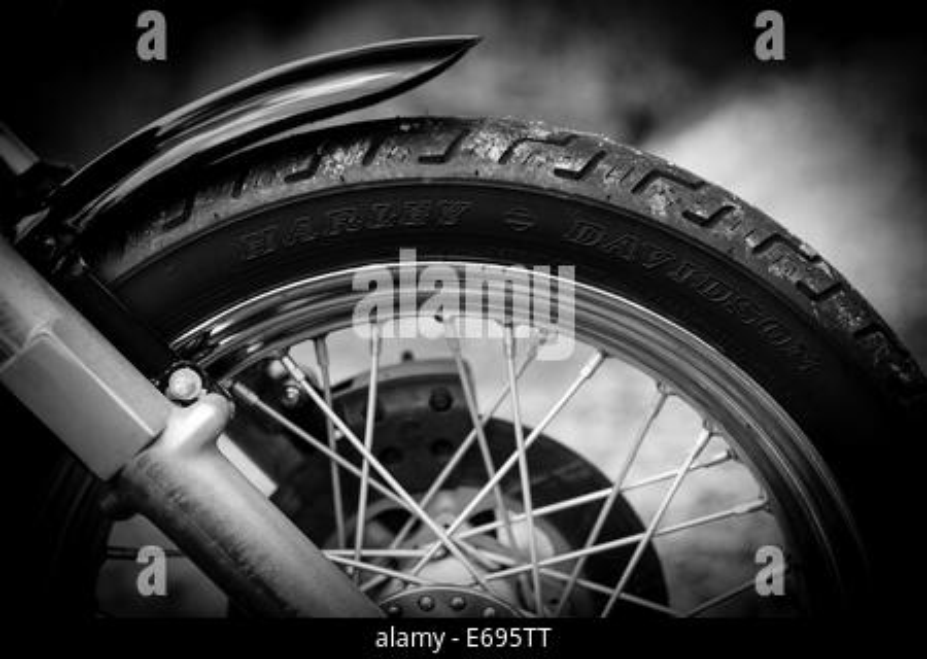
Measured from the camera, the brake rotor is one thousand thirty-seven millimetres away.
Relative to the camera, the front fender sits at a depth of eight hundred forty-seven millimetres.
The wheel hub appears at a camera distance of nine hundred seventeen millimetres.
